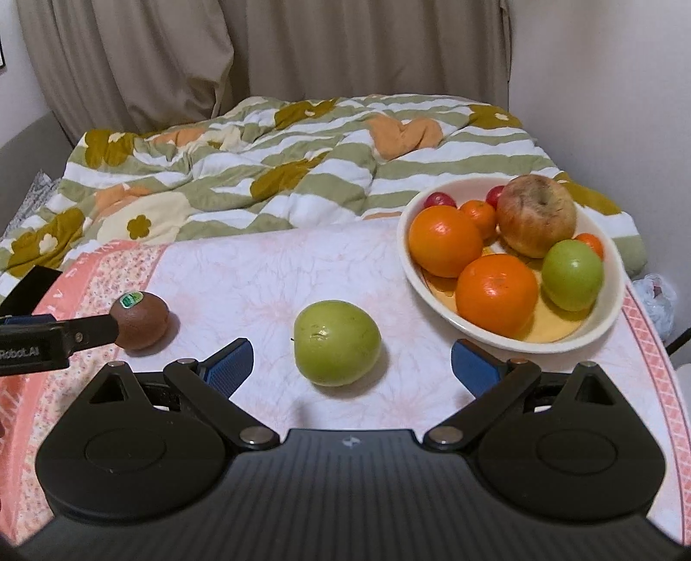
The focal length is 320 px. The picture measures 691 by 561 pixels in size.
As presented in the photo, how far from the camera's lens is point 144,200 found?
69.5 cm

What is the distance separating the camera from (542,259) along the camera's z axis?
24.7cm

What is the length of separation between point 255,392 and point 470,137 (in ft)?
2.745

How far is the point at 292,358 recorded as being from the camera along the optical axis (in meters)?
0.222

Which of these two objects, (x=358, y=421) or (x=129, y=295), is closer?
(x=358, y=421)

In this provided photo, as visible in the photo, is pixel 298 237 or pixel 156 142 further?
pixel 156 142

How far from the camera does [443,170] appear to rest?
715 mm

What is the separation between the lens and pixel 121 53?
86.6cm

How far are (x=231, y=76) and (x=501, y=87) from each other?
1.120 metres

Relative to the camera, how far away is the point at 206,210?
68.9 centimetres

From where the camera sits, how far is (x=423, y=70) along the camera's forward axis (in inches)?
46.05

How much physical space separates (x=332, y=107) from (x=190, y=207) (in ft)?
2.069

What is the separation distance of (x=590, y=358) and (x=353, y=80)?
4.386 feet

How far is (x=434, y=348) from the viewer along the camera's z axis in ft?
0.705

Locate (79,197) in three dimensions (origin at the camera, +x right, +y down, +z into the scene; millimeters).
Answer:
(-918, -231, 788)

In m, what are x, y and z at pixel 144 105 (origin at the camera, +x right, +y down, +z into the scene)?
(-0.884, -0.694, 1.057)

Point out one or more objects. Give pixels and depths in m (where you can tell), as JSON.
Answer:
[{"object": "white plastic bag", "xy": [657, 298]}, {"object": "cream bowl", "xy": [436, 285]}, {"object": "loose green apple", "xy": [337, 342], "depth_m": 0.180}]

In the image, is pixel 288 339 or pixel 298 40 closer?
pixel 288 339
